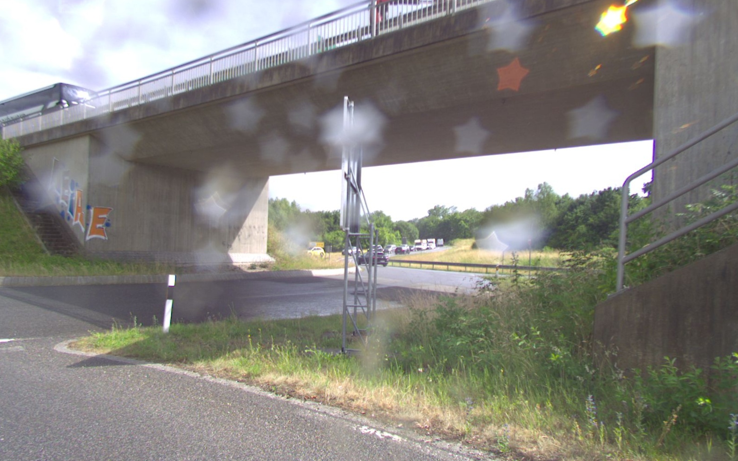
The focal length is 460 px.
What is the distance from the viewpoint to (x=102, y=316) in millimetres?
9245

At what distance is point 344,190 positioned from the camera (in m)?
6.25

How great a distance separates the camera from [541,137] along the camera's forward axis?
16.5 m

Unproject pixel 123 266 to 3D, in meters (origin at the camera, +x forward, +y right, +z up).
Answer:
(19.47, -10.73, -1.52)

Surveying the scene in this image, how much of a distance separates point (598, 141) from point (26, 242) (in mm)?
22713

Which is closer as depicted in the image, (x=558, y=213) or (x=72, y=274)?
(x=72, y=274)

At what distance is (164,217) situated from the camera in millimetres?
22988

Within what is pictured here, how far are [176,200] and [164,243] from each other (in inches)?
90.4

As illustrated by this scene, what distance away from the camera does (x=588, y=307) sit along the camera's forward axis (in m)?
5.74

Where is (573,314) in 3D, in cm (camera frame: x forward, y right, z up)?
(576, 247, -99)

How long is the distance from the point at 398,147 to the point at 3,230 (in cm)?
1650

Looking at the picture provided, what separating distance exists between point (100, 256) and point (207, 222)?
6.33 meters

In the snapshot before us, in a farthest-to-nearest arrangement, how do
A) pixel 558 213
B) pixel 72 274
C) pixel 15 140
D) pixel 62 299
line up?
pixel 558 213 → pixel 15 140 → pixel 72 274 → pixel 62 299

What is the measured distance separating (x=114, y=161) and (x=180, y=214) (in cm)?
420

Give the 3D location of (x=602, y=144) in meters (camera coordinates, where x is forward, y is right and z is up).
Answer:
(17.87, 8.63, 3.10)

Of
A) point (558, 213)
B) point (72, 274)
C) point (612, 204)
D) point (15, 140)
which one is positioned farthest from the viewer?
point (558, 213)

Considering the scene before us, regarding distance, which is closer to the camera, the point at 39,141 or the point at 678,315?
the point at 678,315

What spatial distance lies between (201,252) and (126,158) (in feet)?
20.9

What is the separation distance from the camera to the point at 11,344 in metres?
6.68

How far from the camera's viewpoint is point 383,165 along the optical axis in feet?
74.4

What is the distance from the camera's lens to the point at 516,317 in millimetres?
7050

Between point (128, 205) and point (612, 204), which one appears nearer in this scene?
point (128, 205)

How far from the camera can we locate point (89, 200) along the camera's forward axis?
1984cm
